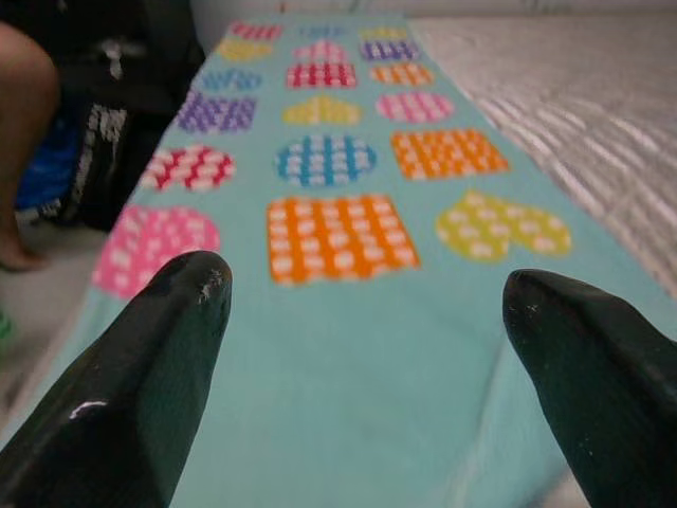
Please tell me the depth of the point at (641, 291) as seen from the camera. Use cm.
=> 35.6
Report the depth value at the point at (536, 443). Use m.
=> 0.239
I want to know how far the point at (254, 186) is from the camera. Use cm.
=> 50.4
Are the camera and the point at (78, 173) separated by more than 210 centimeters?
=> no
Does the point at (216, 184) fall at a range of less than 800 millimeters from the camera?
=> yes
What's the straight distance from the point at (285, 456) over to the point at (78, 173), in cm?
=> 104.3
